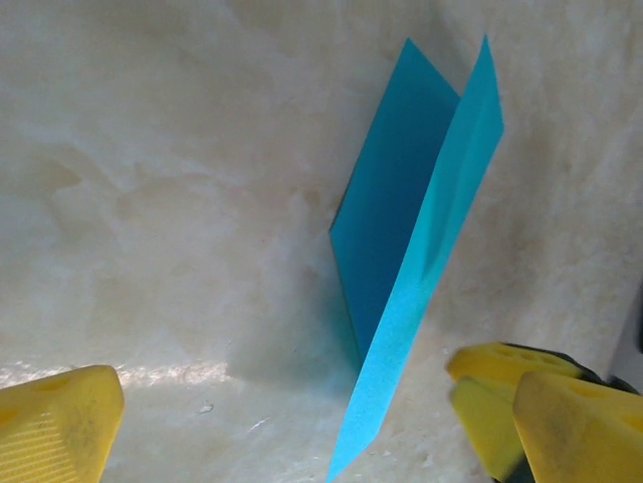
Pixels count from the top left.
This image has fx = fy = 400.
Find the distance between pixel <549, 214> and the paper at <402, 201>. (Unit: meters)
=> 0.195 m
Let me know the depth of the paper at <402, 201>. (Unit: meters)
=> 0.211 m
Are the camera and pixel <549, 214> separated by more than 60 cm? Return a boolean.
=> False
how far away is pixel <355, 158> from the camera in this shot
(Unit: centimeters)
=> 18.6 cm
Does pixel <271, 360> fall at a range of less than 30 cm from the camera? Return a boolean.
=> True
